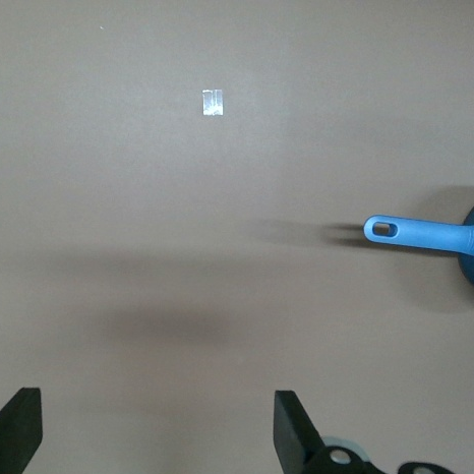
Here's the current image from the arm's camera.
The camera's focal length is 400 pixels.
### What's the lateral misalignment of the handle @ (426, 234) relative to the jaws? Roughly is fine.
right by 29 centimetres

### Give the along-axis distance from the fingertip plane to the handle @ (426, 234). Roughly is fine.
approx. 29 centimetres

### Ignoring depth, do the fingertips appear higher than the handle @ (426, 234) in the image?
no

